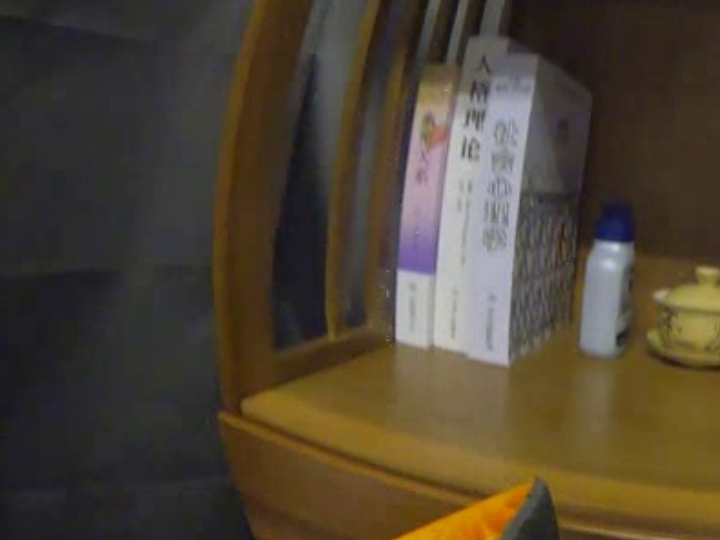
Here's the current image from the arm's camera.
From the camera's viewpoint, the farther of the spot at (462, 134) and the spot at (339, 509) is the spot at (462, 134).
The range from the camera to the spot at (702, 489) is 22 centimetres.
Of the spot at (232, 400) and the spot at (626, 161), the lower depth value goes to the spot at (232, 400).
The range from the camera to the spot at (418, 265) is 45 centimetres.
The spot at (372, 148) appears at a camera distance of 41 centimetres.
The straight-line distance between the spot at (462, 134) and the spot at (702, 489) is 31 centimetres.
